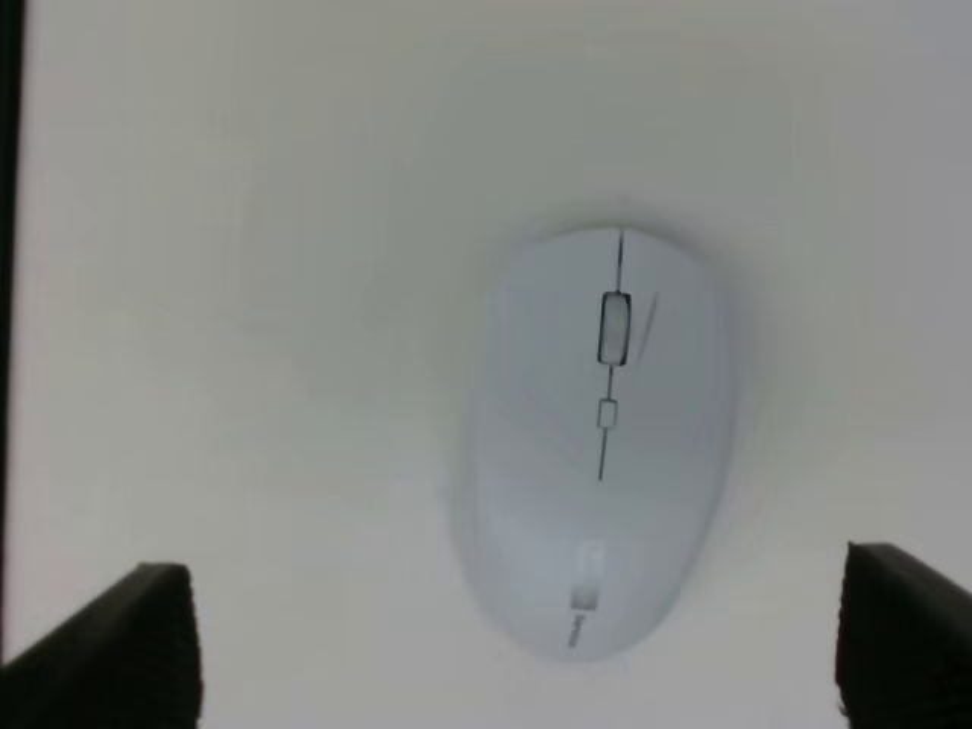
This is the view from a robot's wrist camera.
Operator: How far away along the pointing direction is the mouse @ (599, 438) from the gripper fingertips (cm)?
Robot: ~9.5 cm.
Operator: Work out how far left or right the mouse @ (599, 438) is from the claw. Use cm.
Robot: Right by 2.6 cm.
